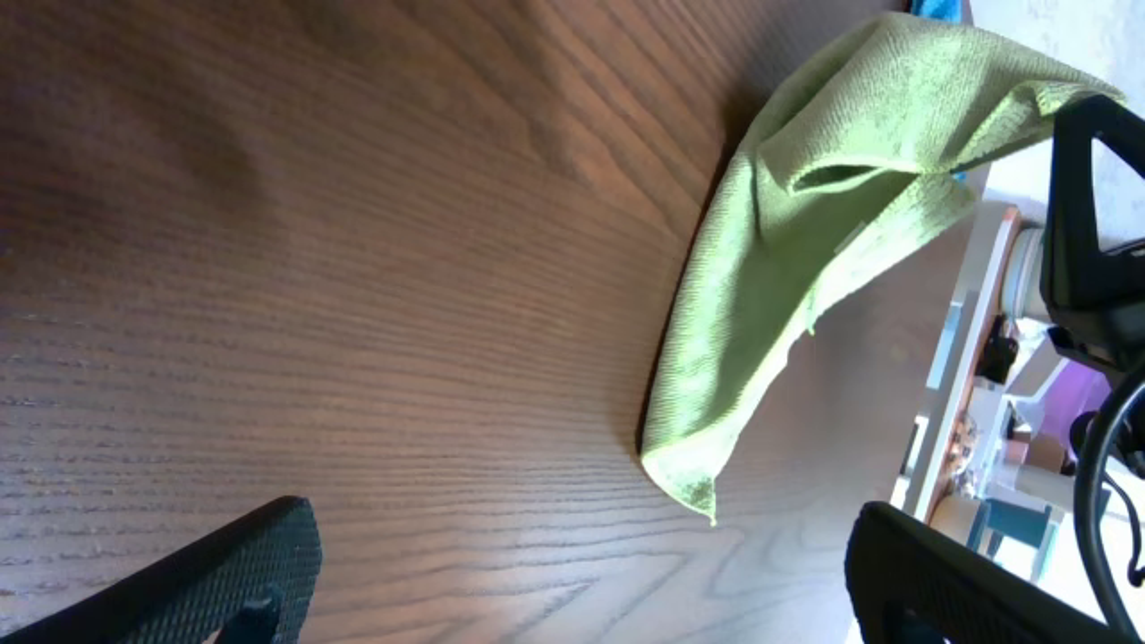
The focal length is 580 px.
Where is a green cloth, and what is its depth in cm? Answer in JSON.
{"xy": [924, 97], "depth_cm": 25.1}
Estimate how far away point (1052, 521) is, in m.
1.412
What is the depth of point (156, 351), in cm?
13.6
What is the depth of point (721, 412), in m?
0.316
